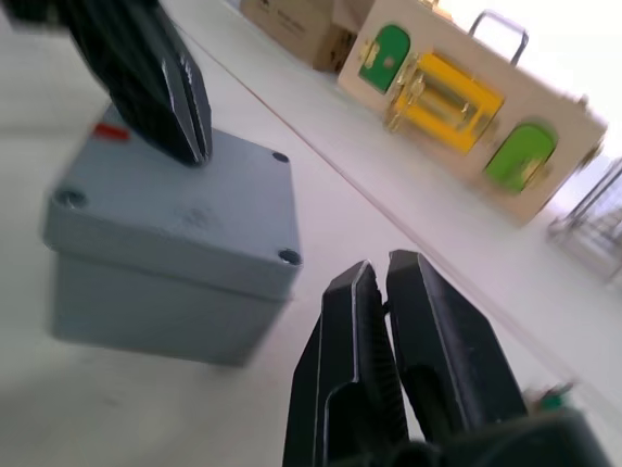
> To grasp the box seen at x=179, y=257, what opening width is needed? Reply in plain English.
I'd put it at 6.6 cm.
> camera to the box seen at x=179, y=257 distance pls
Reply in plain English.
It's about 11.4 cm away.
